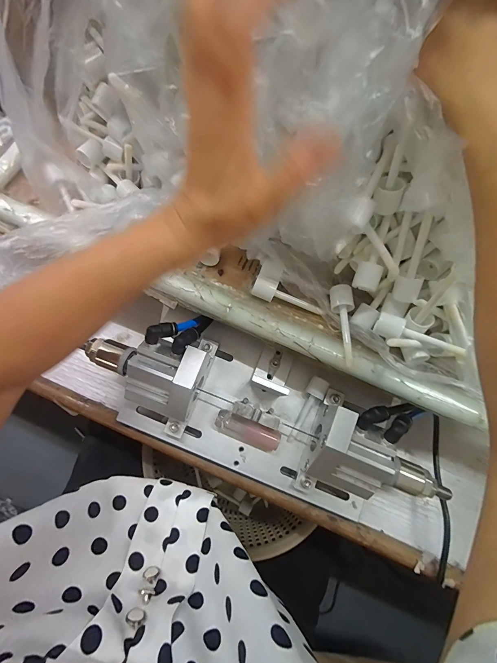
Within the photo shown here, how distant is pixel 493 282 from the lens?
159 millimetres

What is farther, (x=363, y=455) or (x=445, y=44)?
(x=363, y=455)

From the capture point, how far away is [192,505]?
0.246m

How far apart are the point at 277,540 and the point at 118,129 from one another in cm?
55.6

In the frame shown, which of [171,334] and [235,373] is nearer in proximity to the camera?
[171,334]

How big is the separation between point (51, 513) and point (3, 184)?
0.342 m

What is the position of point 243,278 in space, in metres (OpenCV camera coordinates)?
(-0.006, -0.055, 0.317)

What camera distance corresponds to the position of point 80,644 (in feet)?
0.528

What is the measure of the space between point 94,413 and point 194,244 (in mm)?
260

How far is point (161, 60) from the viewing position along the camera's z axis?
0.211m

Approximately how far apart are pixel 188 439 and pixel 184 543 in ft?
0.375

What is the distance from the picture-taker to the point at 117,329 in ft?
1.306

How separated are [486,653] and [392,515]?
253 mm

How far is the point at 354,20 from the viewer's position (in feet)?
0.503

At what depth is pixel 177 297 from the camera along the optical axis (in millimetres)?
298

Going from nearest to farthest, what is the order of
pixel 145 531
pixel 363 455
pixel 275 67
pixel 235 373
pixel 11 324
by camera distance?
pixel 275 67
pixel 11 324
pixel 145 531
pixel 363 455
pixel 235 373

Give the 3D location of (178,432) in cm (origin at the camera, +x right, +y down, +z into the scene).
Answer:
(-7.3, 10.5, 32.1)

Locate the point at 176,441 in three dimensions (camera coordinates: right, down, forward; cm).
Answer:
(-7.7, 11.8, 33.0)

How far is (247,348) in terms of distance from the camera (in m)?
0.354

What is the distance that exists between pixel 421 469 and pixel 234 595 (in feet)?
0.699

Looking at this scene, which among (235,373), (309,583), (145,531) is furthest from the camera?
(309,583)

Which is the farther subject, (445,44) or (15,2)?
(15,2)

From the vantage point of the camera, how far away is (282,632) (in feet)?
0.489
